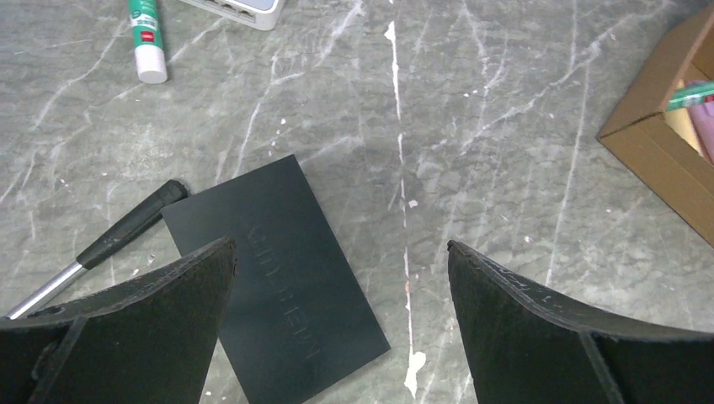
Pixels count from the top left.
| pixel column 649, row 107 distance from viewpoint | 32.0cm |
| depth reading for pixel column 350, row 48 | 32.8cm |
| point-to-point distance pixel column 350, row 48–pixel column 86, row 299 | 29.9cm |
